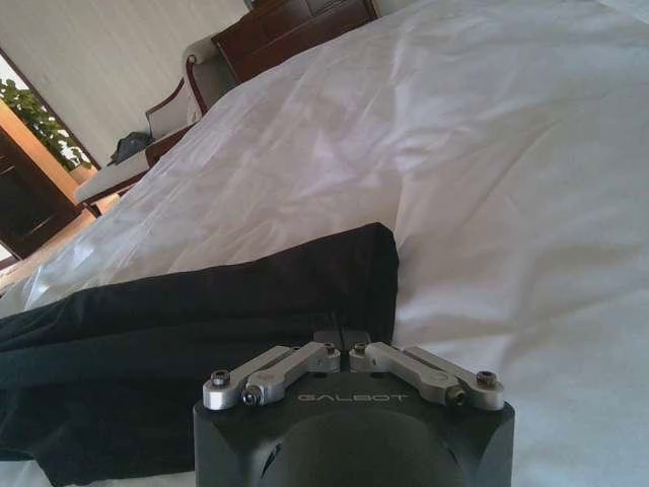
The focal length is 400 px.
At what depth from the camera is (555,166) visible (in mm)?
289

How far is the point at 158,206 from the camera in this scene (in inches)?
27.33

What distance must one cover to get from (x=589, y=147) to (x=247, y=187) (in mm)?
424

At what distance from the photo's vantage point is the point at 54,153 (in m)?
4.822

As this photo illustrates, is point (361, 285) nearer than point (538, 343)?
No

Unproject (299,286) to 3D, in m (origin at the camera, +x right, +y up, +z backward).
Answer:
(-0.015, -0.030, -0.299)

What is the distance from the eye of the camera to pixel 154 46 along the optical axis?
135.38 inches

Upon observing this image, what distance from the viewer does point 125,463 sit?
0.260 metres

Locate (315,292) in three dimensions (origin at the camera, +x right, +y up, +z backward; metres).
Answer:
(-0.003, -0.033, -0.289)

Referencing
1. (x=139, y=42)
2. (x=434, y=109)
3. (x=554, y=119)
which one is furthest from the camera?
(x=139, y=42)

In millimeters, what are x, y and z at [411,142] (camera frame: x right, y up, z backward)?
(104, 119, -453)

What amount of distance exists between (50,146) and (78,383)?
563.7 cm

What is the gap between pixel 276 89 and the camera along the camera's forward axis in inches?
41.94

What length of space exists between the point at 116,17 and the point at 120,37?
14.8cm

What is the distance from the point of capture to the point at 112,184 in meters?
3.479

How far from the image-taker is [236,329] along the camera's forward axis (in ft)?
0.962

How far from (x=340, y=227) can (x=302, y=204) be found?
0.107 m

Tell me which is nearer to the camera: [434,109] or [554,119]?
[554,119]

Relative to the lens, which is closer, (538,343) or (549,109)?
(538,343)

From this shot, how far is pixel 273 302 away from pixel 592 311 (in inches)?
7.89

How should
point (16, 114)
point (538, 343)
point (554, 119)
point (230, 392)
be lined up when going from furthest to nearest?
1. point (16, 114)
2. point (554, 119)
3. point (538, 343)
4. point (230, 392)

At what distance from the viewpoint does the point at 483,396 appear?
4.53 inches

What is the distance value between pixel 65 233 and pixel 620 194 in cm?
495.8
